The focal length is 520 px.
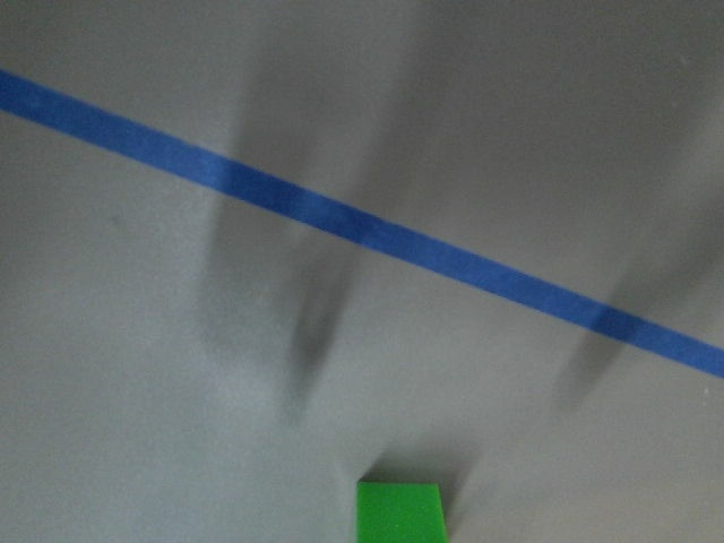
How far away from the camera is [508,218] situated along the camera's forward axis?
150 mm

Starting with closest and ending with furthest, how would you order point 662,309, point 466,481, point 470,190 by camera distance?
point 470,190
point 662,309
point 466,481

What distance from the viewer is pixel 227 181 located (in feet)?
0.468

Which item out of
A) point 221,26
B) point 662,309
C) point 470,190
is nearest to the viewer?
point 221,26

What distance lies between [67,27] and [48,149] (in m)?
0.032

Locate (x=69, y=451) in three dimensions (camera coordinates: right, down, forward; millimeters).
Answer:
(-106, 66, 188)

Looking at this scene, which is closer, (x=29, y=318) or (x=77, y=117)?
(x=77, y=117)

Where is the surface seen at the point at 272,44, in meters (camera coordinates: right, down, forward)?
(-0.022, -0.055, 0.127)

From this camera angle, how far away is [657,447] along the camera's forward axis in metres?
0.195

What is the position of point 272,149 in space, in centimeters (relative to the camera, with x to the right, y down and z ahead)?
(-2.4, -3.2, 13.9)

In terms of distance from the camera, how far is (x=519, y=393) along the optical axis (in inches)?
7.10

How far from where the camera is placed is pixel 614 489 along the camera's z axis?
205 mm

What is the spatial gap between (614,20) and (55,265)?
164mm

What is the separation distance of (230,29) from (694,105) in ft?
0.393

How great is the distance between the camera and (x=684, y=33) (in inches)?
5.04

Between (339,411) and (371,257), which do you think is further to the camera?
(339,411)

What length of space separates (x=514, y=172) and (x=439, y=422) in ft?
0.304

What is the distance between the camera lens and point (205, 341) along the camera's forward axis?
0.548 ft

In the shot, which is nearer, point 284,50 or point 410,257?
point 284,50

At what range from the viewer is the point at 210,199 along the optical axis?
0.476 ft

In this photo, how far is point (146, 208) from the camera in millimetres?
146

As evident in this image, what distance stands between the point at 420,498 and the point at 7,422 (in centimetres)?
14.9
